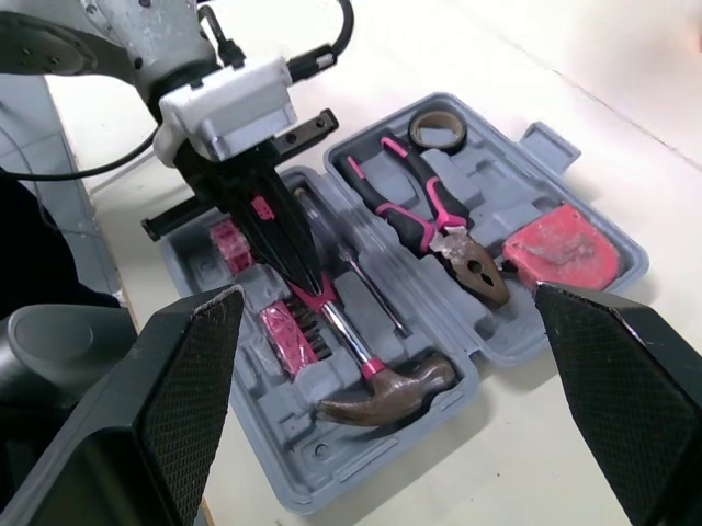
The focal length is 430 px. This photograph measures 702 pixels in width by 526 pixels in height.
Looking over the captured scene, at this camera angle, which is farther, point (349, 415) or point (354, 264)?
point (354, 264)

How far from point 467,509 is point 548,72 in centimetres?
34.2

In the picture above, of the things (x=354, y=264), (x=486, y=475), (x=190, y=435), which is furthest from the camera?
(x=354, y=264)

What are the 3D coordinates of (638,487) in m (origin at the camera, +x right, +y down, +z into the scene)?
(0.047, 0.036, 0.068)

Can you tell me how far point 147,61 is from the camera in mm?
213

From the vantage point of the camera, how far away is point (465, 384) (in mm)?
224

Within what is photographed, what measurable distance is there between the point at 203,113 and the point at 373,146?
181 mm

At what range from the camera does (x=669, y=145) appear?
1.011 feet

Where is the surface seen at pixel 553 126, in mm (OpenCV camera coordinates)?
(157, -107, 328)

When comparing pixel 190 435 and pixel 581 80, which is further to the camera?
pixel 581 80

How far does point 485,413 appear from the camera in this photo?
226mm

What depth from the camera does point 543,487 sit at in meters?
0.207

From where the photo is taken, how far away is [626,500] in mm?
71

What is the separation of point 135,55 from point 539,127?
0.249 meters

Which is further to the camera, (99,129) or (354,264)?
(99,129)

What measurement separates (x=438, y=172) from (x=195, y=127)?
0.610 feet

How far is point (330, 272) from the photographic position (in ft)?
0.909

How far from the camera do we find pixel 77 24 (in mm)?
213

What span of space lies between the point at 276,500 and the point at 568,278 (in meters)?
0.199

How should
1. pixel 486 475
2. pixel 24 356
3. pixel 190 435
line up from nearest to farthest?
pixel 190 435
pixel 486 475
pixel 24 356

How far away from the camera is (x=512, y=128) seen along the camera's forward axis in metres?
0.331

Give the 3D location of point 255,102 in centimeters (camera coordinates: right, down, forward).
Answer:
(-3.8, -6.4, 16.9)
